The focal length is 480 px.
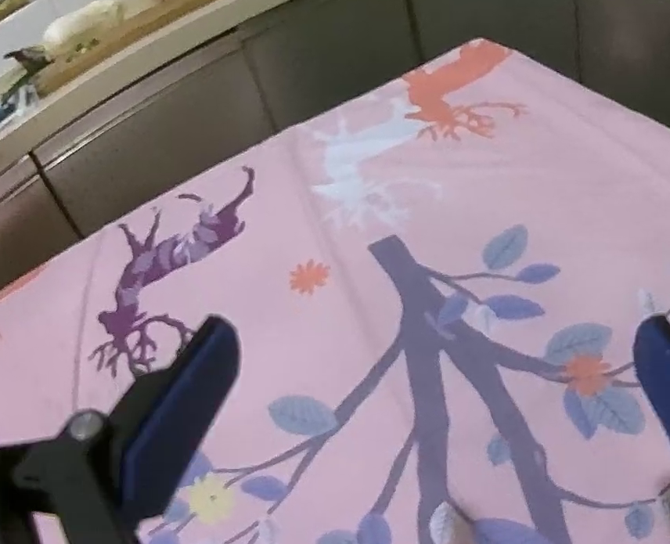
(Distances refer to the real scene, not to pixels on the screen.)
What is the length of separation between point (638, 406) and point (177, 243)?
39.2 cm

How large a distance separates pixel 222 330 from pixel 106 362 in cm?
30.0

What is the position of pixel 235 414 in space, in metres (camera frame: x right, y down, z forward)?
(-0.065, 0.090, 0.293)

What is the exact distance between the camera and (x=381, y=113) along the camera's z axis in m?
0.49

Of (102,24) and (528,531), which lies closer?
(528,531)

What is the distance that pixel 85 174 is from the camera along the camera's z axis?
24.94 inches

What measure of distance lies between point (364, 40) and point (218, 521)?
2.741 feet

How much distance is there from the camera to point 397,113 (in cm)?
47.7

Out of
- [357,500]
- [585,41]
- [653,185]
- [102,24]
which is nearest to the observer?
[357,500]

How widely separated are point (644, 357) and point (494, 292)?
19.9 centimetres

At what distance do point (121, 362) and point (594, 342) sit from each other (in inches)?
13.20

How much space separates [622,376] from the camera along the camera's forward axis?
22.7cm

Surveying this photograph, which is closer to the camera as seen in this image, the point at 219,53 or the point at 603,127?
the point at 603,127

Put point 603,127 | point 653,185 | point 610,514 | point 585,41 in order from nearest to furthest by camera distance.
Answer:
point 610,514, point 653,185, point 603,127, point 585,41

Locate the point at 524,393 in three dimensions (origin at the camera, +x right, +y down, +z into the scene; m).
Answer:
(0.099, 0.069, 0.244)

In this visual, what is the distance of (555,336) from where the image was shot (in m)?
0.26

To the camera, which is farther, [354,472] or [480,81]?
[480,81]

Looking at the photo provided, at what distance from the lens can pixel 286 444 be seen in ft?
0.88

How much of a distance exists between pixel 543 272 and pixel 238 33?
62.1cm

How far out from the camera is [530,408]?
23.7cm

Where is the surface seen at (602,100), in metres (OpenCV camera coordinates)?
(0.248, -0.157, 0.381)

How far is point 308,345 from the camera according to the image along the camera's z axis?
0.31 meters

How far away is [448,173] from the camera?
0.39 meters
